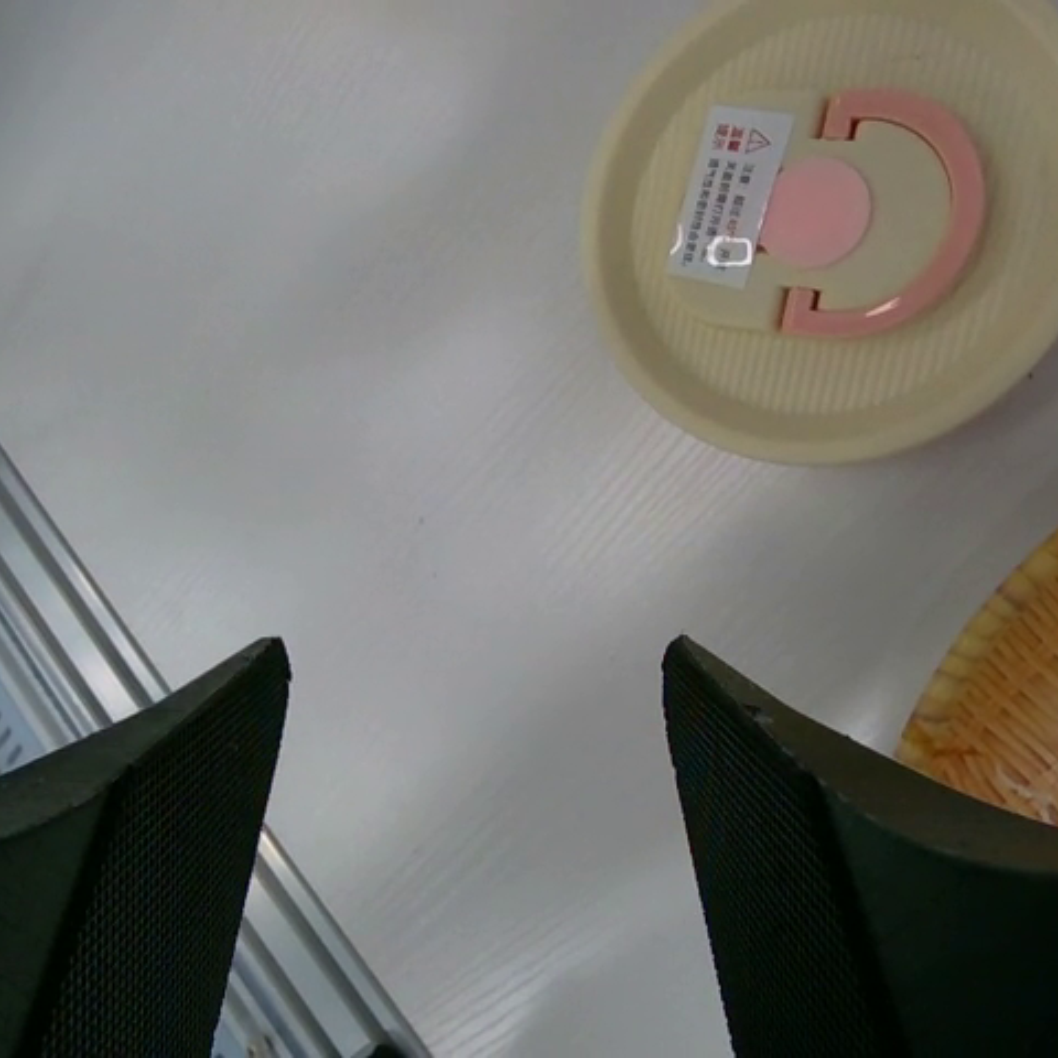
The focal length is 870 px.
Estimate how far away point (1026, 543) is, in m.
0.241
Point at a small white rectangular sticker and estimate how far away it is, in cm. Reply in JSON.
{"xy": [743, 142], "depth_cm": 20.0}
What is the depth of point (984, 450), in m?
0.243
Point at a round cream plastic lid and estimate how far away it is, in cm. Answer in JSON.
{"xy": [719, 342], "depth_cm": 21.1}
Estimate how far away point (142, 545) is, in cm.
39.6
